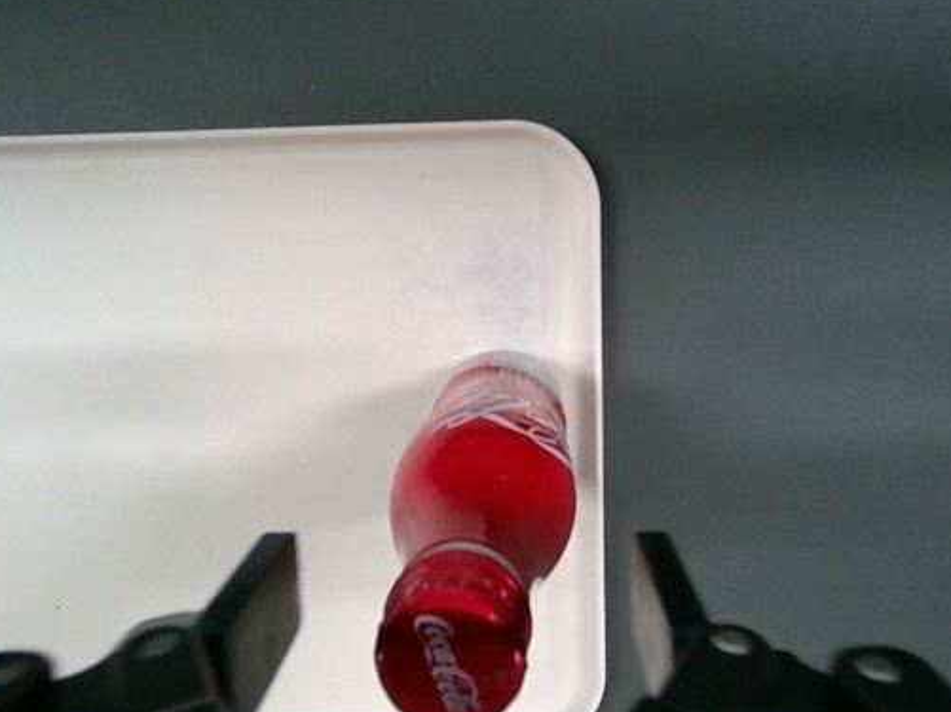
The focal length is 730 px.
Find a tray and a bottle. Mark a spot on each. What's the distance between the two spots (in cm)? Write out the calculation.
Tray: pixel (171, 346), depth ~ 30.8 cm
Bottle: pixel (483, 487), depth ~ 17.7 cm
Offset across the image ~ 13.8 cm
Depth offset = 30.8 - 17.7 = 13.1 cm
Straight-line distance = sqrt(offset across the image**2 + depth offset**2) = sqrt(13.8**2 + 13.1**2) = 19.0 cm
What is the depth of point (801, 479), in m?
0.310
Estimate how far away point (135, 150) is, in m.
0.301
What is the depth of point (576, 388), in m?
0.306
